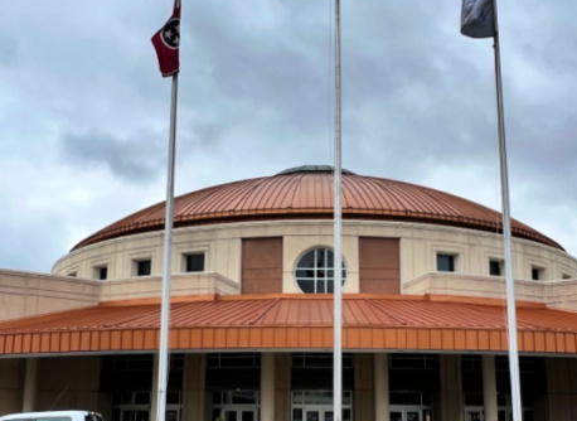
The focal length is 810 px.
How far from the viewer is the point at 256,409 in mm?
34799

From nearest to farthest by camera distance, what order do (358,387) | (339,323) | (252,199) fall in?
(339,323) → (358,387) → (252,199)

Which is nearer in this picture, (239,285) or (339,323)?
(339,323)

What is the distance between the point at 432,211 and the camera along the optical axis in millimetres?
40275

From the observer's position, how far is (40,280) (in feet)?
125

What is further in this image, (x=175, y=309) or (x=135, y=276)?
(x=135, y=276)

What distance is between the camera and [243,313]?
101ft

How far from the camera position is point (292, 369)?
112 feet

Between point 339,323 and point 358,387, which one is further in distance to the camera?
point 358,387

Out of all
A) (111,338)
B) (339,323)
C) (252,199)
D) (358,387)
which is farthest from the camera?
(252,199)

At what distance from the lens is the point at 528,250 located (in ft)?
135

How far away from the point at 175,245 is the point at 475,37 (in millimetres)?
21277

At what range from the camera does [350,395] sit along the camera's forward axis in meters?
34.6

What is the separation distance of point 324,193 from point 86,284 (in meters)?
12.5

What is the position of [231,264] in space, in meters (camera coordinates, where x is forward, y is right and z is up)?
(38.08, -2.68, -2.51)

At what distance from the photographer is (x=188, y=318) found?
98.9 feet

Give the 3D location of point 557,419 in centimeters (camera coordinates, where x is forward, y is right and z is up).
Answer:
(3578, 1205, -934)

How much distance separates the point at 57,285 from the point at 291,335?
15498 mm

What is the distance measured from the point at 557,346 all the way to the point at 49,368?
2236cm

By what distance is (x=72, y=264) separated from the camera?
45.4 meters

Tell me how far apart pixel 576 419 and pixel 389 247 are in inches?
445

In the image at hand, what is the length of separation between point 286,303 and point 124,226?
1371 centimetres

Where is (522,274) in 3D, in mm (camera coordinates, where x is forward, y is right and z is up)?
(40365, 11765, -3205)
